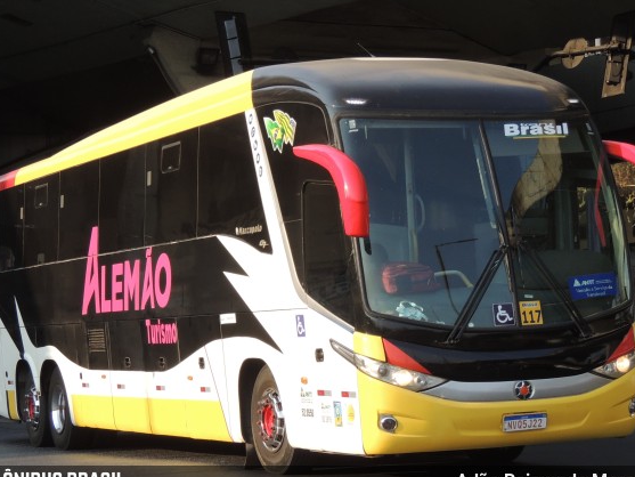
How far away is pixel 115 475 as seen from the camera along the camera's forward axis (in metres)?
12.6

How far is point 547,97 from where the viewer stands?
37.9 ft

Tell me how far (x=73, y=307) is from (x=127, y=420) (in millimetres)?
1965

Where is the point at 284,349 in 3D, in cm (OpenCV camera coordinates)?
(-26, 86, 1150)

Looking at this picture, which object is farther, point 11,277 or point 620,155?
point 11,277

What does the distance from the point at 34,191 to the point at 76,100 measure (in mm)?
21328

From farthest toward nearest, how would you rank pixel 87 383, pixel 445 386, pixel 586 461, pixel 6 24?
pixel 6 24 → pixel 87 383 → pixel 586 461 → pixel 445 386

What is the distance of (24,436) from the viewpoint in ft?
64.5

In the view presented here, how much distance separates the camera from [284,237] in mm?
11485

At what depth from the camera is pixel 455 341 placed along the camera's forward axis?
10.4 metres

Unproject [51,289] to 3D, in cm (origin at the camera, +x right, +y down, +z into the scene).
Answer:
(-304, 58, 1700)

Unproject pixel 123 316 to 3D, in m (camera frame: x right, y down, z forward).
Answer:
(-1.94, 0.78, 14.87)

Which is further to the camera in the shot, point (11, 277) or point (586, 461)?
point (11, 277)

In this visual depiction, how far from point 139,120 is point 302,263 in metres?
4.17

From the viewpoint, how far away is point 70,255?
16454 millimetres

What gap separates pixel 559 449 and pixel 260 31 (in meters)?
16.5

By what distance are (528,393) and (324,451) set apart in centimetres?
157

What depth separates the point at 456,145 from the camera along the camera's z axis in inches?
435

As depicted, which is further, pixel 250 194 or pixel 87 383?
pixel 87 383

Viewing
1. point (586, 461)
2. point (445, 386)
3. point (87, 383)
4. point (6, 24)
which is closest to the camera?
point (445, 386)

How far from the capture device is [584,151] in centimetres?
1143

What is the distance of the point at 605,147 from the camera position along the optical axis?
39.0 ft

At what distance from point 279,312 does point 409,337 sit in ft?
5.05
